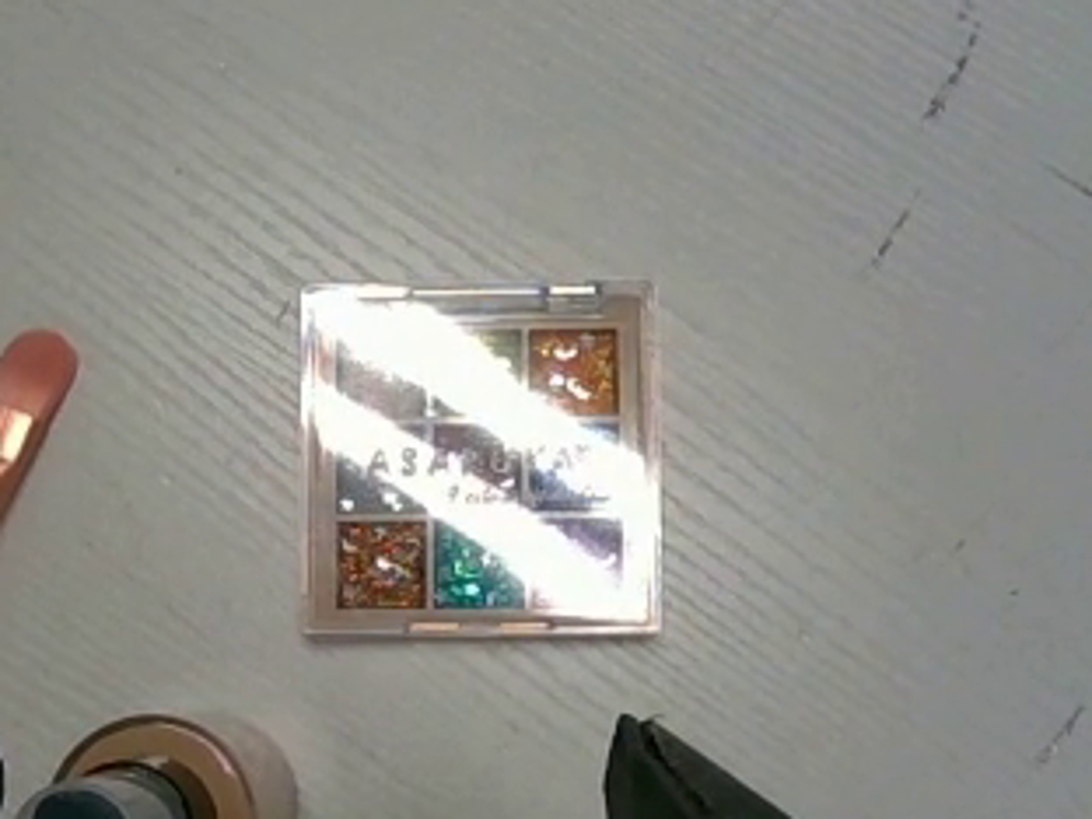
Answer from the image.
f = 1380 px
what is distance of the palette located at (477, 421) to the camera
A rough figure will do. 0.28 m
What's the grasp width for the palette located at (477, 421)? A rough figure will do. 0.07 m
